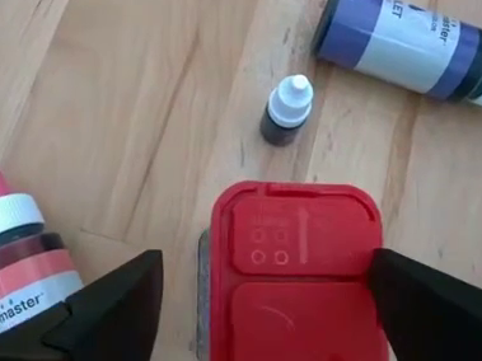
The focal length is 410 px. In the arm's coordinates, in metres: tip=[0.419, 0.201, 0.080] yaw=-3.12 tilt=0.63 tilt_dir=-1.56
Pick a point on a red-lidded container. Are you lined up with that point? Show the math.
Red-lidded container: at (298, 345)
Spot straight below the gripper: (266, 264)
Gap right in the image ≈ 0.007 m
Gap up in the image ≈ -0.020 m
Image right, in the arm's axes = (cos(yaw), sin(yaw)) = (cos(-3.12), sin(-3.12)) = (-1.000, -0.022)
Image up, in the arm's axes = (-sin(yaw), cos(yaw)) = (0.022, -1.000)
Move = gap right * image right + gap up * image up = 0.007 * (-1.000, -0.022) + (-0.020) * (0.022, -1.000) = (-0.007, 0.020) m
Goal = tip + move = (0.419, 0.201) + (-0.007, 0.020) = (0.412, 0.221) m
Length of the move = sqrt((-0.007)^2 + 0.020^2) = 0.021 m
Lined up (within 0.02 m)? 0.021 >= 0.02, so no
